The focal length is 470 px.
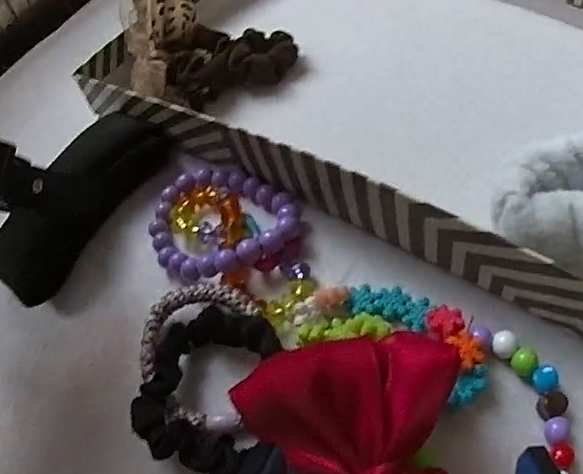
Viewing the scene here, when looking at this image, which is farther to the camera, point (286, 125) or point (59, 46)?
point (59, 46)

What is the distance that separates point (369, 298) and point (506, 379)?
5.6 centimetres

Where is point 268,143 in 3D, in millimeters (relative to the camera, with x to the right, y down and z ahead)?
(-10, -35, 176)

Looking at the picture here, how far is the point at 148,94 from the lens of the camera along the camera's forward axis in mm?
226

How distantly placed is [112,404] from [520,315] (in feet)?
0.53

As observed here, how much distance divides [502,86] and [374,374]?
17.9 cm

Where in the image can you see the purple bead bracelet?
(227, 239)

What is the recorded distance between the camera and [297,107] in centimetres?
24.0

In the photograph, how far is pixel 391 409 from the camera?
0.11 metres

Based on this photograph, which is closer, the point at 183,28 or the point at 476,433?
the point at 476,433

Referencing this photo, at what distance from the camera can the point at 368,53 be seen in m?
0.26

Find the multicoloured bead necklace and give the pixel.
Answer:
(541, 392)

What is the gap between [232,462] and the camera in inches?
5.31

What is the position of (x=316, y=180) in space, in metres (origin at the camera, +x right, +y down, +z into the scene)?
(0.009, -0.021, 0.176)

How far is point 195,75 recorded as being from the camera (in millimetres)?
239

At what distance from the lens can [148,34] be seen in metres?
0.26

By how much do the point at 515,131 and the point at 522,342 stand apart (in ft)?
0.36

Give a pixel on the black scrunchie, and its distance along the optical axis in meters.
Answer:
[153, 414], 0.145 meters

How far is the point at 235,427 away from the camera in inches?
5.84

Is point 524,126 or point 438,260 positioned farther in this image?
point 524,126
